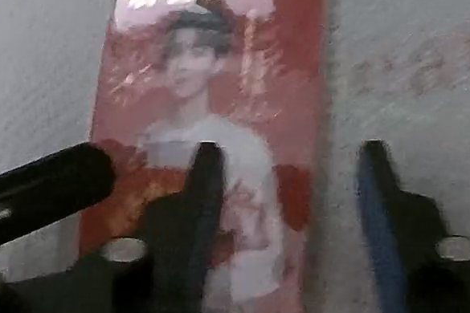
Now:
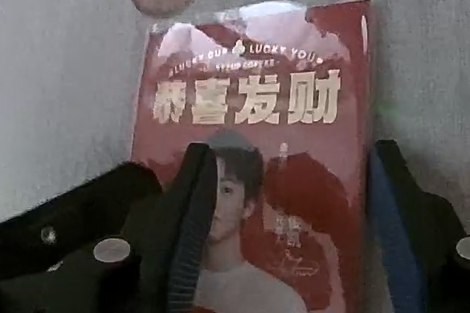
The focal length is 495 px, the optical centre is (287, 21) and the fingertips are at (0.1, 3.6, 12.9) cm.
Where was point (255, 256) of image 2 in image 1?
[221, 107]
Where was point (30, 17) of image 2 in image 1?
out of view
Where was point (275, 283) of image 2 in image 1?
[238, 129]
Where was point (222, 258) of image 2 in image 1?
[189, 114]
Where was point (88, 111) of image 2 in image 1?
[71, 6]
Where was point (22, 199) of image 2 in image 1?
out of view
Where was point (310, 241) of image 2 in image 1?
[273, 87]
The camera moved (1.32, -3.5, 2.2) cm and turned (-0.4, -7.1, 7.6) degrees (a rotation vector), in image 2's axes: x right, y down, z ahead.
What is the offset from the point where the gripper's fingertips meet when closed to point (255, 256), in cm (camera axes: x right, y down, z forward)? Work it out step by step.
Match in image 1: (221, 107)
Lens distortion: too large to triangulate
Depth by eye ≈ 12.2 cm
Right of the camera ≈ -0.8 cm
Down from the camera ≈ 6.3 cm
From the fingertips = (right, down, depth) - fingertips = (-0.8, 6.3, 12.2) - (0.1, 3.6, 12.9) = (-0.9, 2.7, -0.7) cm
If I closed now, would that point be between the fingertips? no
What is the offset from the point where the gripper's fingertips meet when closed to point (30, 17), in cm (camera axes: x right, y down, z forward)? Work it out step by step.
Match in image 1: out of view, so can't triangulate
Depth by eye ≈ 24.1 cm
Right of the camera ≈ -13.8 cm
Down from the camera ≈ -0.2 cm
From the fingertips = (right, down, depth) - fingertips = (-13.8, -0.2, 24.1) - (0.1, 3.6, 12.9) = (-13.9, -3.8, 11.2) cm
If I closed now, would that point be between the fingertips? no
